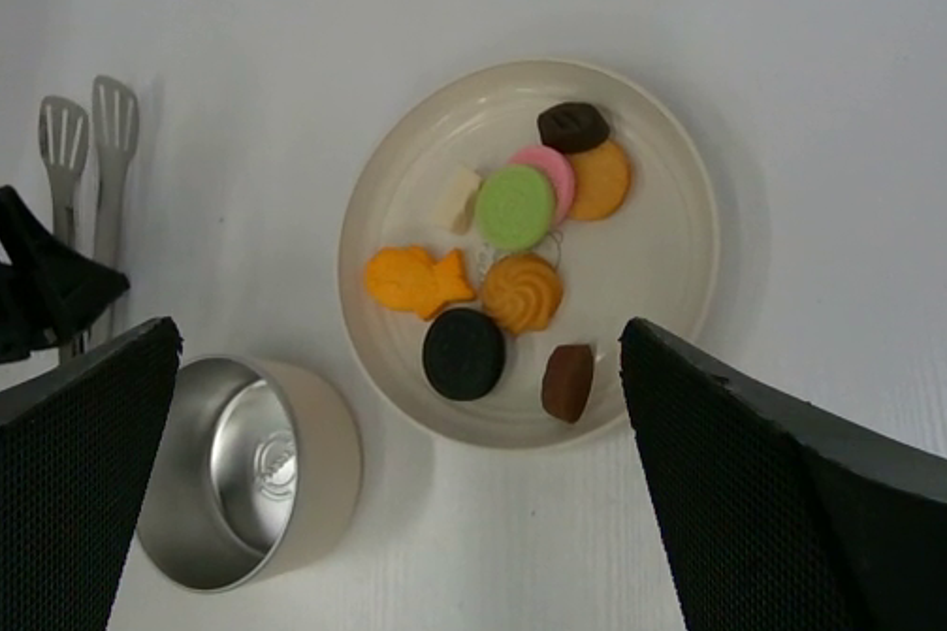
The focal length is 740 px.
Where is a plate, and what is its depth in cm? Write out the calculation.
Location: (644, 262)
Opposite edges: (529, 61), (529, 447)
Size in the image = 447 - 61 = 386 px
True size ≈ 19.6 cm
Distance = focal length × true size / size in the image = 740 × 19.6 / 386 = 37.6 cm
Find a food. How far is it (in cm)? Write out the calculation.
Location: (405, 281)
Opposite edges: (366, 283), (467, 283)
Size in the image = 467 - 366 = 101 px
True size ≈ 5.7 cm
Distance = focal length × true size / size in the image = 740 × 5.7 / 101 = 41.8 cm
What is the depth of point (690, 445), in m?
0.113
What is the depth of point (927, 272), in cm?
30.1
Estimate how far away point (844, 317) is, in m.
0.311
